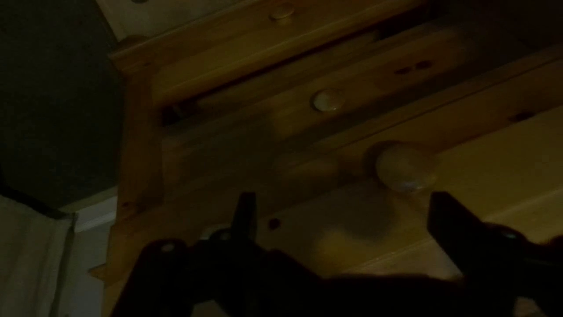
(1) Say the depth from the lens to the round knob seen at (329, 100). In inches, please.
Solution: 18 inches
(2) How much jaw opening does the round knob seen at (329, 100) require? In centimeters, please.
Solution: 4 centimeters
